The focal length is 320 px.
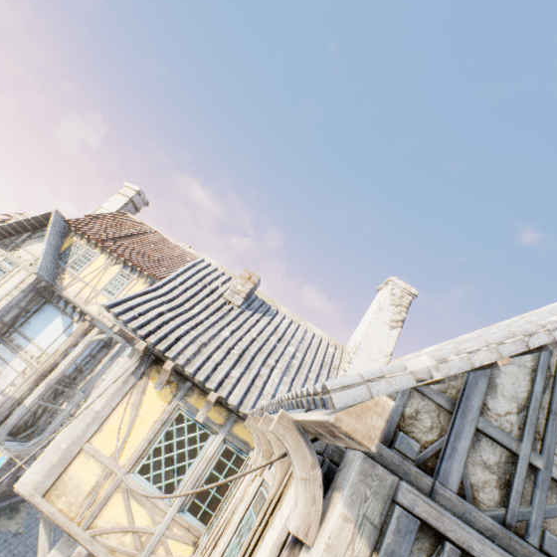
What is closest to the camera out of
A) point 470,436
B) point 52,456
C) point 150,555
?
point 470,436

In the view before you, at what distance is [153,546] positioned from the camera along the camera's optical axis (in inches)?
206

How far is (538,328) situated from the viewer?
1806 mm

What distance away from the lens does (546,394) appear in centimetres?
257

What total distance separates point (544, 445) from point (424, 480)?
1.03 metres

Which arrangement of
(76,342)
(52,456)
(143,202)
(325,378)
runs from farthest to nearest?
(143,202)
(76,342)
(325,378)
(52,456)

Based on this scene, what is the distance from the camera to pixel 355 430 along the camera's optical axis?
1.45 metres

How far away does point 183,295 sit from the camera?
25.6 feet

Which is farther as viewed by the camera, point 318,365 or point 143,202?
point 143,202

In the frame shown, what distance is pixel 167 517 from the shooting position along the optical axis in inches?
213

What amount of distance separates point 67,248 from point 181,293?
39.9 ft

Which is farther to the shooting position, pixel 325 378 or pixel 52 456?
pixel 325 378

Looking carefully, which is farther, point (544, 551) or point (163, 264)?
point (163, 264)

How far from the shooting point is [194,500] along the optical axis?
5596mm

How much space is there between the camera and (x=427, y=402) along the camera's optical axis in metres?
2.40

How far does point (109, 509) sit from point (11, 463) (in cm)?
1334

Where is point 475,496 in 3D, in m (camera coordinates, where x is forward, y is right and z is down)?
(2.20, 1.34, 1.48)

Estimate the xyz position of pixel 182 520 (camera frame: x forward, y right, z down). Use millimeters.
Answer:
(5438, -1630, 4104)

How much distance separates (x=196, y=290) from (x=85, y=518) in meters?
4.76

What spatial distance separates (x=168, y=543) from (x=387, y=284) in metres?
7.71

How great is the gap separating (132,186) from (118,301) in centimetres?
1682

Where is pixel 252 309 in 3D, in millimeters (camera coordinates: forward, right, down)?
(8687, -725, 858)

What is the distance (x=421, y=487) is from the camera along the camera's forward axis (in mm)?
2121
